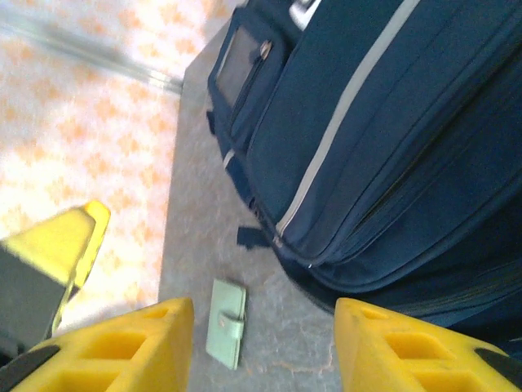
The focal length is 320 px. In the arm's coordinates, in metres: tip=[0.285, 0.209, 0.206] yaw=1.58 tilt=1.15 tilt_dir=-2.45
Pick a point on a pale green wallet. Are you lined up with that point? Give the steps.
Pale green wallet: pixel (227, 322)
Going straight down, the gripper lands at: (465, 308)
Offset right in the image: about -0.325 m
Offset up in the image: about -0.021 m
Image right, in the arm's axes = (cos(yaw), sin(yaw)) = (cos(1.58), sin(1.58)) = (-0.009, 1.000)
Image up, in the arm's axes = (-sin(yaw), cos(yaw)) = (-1.000, -0.009)
Move = offset right * image right + offset up * image up = -0.325 * (-0.009, 1.000) + (-0.021) * (-1.000, -0.009) = (0.024, -0.325) m
Goal = tip + move = (0.285, 0.209) + (0.024, -0.325) = (0.309, -0.116) m
Length of the move = sqrt(0.024^2 + (-0.325)^2) = 0.326 m
Lined up (within 0.02 m)? 0.326 >= 0.02, so no
